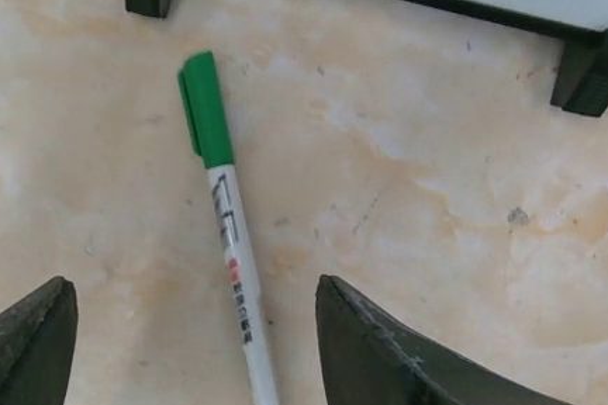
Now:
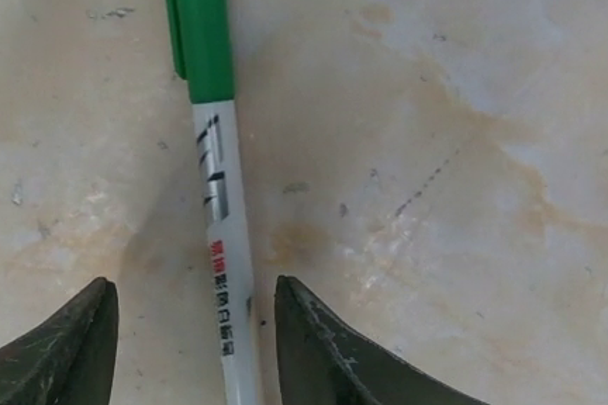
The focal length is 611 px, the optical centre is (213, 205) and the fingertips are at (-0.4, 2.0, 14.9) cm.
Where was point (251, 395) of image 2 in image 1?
[266, 371]
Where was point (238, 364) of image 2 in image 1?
[255, 348]
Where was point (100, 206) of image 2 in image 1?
[147, 248]
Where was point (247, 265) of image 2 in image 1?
[255, 275]
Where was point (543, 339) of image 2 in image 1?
[472, 313]
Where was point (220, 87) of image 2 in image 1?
[224, 156]
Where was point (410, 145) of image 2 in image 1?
[354, 185]
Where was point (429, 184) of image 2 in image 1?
[372, 210]
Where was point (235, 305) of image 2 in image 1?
[250, 304]
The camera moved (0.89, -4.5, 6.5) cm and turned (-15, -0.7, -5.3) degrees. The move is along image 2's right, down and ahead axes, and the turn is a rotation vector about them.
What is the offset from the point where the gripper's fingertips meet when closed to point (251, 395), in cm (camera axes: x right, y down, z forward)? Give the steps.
Same point in image 1: (266, 371)
Lens distortion: small
Without the rotation = (266, 371) rotated by (15, 0.7, 5.3) degrees = (264, 212)
Shift in y = 212 - 395 = -183 px
Pixels from centre = 212 - 205 = 7 px
Depth = (focal length × move down - pixels from centre × move ahead) / shift = (611 × (-4.5) - 7 × 6.5) / (-183) = (-2749.5 - 45.5) / (-183) = -2795 / (-183) = 15.3 cm
Right of the camera = (x - centre x) × depth / focal length = (251 - 213) × 15.3 / 611 = 1.0 cm
Down from the camera = (y - centre y) × depth / focal length = (395 - 205) × 15.3 / 611 = 4.8 cm
From the fingertips = (right, down, depth) - fingertips = (1.0, 4.8, 15.3) - (-0.4, 2.0, 14.9) = (1.4, 2.8, 0.4) cm
Would the fingertips close on that exact spot? no
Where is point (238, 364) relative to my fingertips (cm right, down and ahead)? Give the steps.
Same point in image 1: (255, 348)
Lens distortion: small
Without the rotation = (255, 348) rotated by (15, 0.7, 5.3) degrees = (256, 189)
Shift in y = 189 - 364 = -175 px
Pixels from centre = 189 - 205 = -16 px
Depth = (focal length × move down - pixels from centre × move ahead) / shift = (611 × (-4.5) - (-16) × 6.5) / (-175) = (-2749.5 - (-104)) / (-175) = -2645.5 / (-175) = 15.1 cm
Right of the camera = (x - centre x) × depth / focal length = (238 - 213) × 15.1 / 611 = 0.6 cm
Down from the camera = (y - centre y) × depth / focal length = (364 - 205) × 15.1 / 611 = 3.9 cm
From the fingertips = (right, down, depth) - fingertips = (0.6, 3.9, 15.1) - (-0.4, 2.0, 14.9) = (1.0, 1.9, 0.2) cm
Would the fingertips close on that exact spot? maybe
